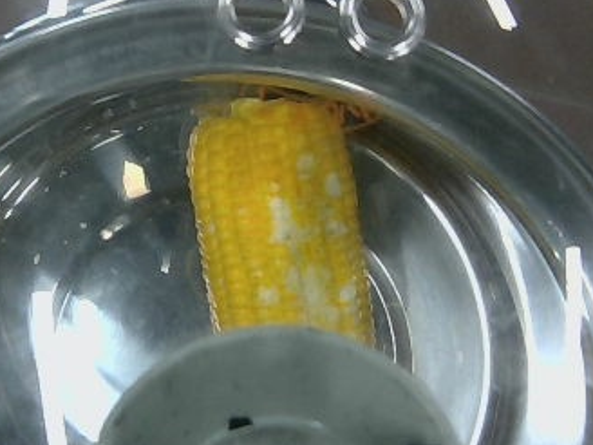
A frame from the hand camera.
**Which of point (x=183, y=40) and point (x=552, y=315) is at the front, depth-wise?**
Point (x=183, y=40).

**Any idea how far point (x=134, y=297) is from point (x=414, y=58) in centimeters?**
About 14.2 cm.

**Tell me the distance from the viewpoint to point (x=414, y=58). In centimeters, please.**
About 20.8 cm.

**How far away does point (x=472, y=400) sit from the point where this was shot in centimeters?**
About 30.2 cm.

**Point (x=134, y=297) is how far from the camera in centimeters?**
About 29.8 cm.

